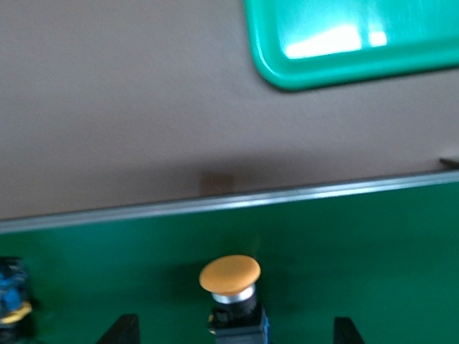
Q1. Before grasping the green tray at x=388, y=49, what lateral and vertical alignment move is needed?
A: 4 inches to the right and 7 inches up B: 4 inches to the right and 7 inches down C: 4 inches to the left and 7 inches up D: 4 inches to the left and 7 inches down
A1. A

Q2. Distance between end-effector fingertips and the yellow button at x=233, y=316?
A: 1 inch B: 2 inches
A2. B

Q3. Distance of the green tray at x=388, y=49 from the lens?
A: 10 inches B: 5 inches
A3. A

